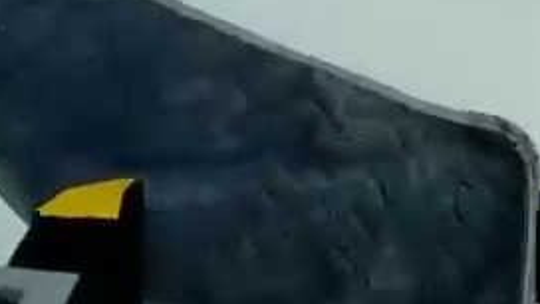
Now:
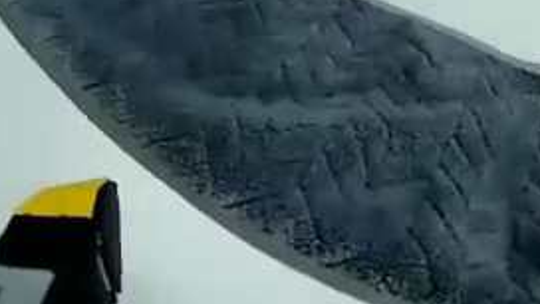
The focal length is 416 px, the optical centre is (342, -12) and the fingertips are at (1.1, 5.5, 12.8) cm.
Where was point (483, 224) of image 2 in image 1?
out of view
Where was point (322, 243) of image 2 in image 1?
out of view
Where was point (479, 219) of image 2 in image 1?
[380, 299]
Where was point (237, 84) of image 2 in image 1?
[126, 155]
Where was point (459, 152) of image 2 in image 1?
[358, 225]
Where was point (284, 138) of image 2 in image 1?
[170, 218]
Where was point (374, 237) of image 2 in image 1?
out of view
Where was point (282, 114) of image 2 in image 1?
[170, 189]
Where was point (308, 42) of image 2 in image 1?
[199, 102]
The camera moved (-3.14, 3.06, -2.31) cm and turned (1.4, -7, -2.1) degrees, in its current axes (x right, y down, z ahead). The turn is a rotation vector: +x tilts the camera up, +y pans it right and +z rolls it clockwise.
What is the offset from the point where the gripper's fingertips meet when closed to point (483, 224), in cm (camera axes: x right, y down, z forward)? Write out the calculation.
Same point in image 1: out of view, so can't triangulate
Depth: about 14.3 cm
Right of the camera: about 5.7 cm
Down from the camera: about 9.6 cm
From the fingertips = (right, down, depth) - fingertips = (5.7, 9.6, 14.3) - (1.1, 5.5, 12.8) = (4.6, 4.1, 1.5) cm
Would closing now pinch that exact spot? no
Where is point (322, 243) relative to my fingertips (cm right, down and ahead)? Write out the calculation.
Same point in image 1: out of view, so can't triangulate
Depth: about 13.5 cm
Right of the camera: about -0.8 cm
Down from the camera: about 9.6 cm
From the fingertips = (right, down, depth) - fingertips = (-0.8, 9.6, 13.5) - (1.1, 5.5, 12.8) = (-1.9, 4.1, 0.7) cm
Would closing now pinch that exact spot? no
